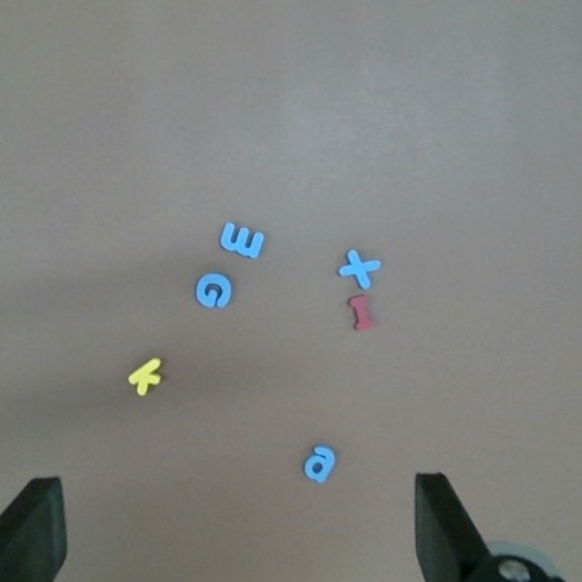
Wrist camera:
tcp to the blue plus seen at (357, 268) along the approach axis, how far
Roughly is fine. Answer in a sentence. Along the tool axis, the blue plus seen at (357, 268) sits beyond the tool tip by 0.39m.
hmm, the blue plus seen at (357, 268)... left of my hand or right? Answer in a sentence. From the hand's current position, the blue plus seen at (357, 268) is to the right.
